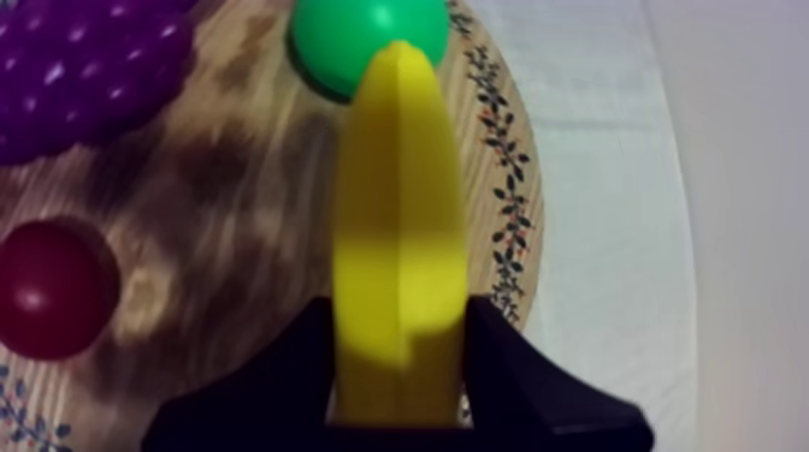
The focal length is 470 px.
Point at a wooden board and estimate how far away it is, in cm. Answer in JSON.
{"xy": [217, 253], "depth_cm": 17.3}
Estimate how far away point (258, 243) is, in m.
0.182
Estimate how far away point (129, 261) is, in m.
0.155
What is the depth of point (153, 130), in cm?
16.3
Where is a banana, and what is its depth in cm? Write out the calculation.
Position in the image: (397, 180)
Opposite edges: (333, 235), (464, 233)
Size in pixels = sqrt((464 - 333)**2 + (235 - 233)**2) = 131 px
Real size ~ 3.4 cm
Distance from the camera = focal length * real size / size in pixels = 470 * 3.4 / 131 = 12.2 cm
